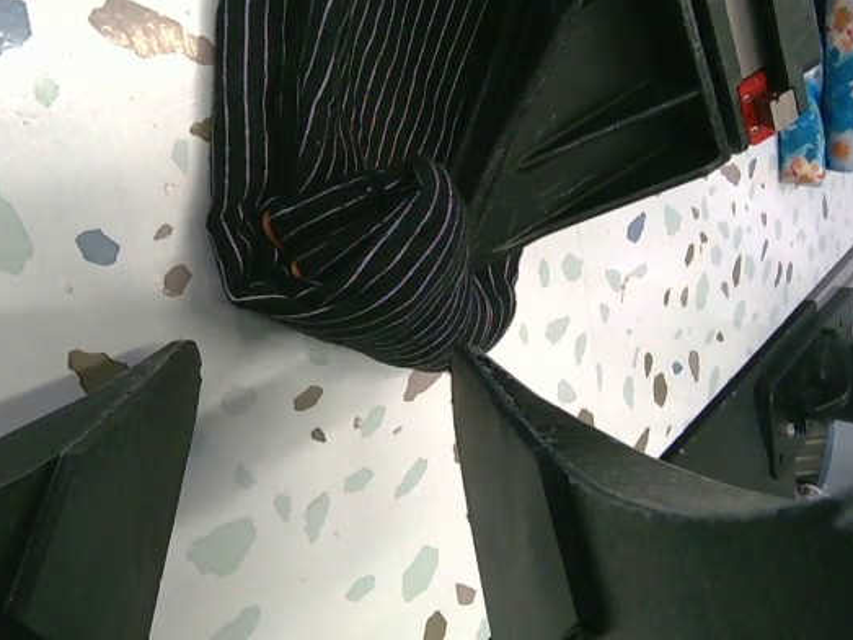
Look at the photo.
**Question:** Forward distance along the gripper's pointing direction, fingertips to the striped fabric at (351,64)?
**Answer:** 8.2 centimetres

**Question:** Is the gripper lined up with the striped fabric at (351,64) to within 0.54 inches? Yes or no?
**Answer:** no

